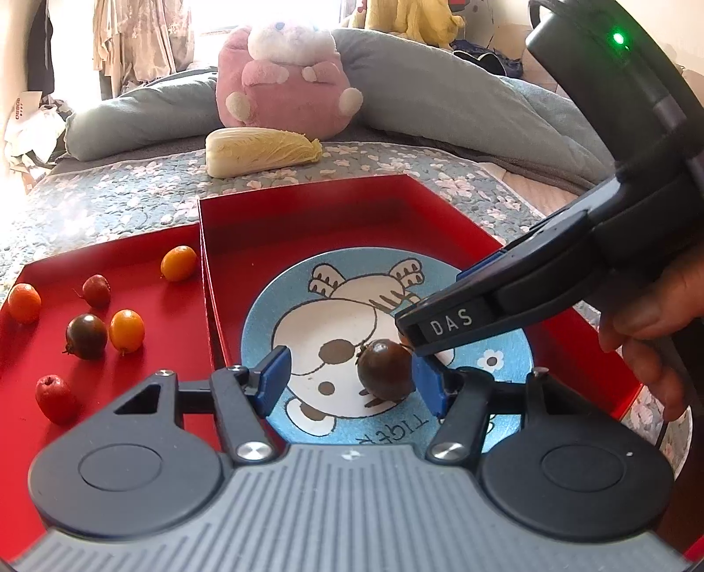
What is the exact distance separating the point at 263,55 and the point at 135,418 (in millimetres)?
714

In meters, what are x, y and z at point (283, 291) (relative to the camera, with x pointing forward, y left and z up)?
(0.252, 0.054, -0.011)

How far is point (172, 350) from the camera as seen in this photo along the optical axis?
0.226 metres

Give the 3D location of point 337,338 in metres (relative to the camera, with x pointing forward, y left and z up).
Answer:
(0.250, 0.012, -0.047)

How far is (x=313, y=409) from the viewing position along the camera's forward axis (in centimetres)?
19.9

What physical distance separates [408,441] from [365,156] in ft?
1.730

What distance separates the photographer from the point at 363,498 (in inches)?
1.88

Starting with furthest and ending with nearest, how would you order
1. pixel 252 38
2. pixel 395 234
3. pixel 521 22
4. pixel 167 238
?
1. pixel 521 22
2. pixel 252 38
3. pixel 395 234
4. pixel 167 238

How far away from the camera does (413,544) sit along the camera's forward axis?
37mm

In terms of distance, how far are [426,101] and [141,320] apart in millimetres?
731

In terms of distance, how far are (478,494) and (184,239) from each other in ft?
1.138

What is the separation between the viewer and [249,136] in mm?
482

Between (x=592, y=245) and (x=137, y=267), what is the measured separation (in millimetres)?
373

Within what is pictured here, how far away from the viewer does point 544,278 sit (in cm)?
8.3

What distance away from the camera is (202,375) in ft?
0.697

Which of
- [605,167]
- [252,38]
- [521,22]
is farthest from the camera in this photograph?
[521,22]

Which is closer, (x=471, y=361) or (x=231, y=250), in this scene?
(x=471, y=361)

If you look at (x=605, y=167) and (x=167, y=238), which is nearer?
(x=167, y=238)

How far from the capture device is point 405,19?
1.352 m

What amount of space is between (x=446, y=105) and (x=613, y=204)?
2.396 ft

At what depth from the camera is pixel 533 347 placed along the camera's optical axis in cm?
24.3

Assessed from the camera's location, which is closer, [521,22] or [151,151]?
[151,151]

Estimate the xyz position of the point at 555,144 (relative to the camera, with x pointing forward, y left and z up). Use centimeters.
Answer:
(63.5, -49.0, 32.2)
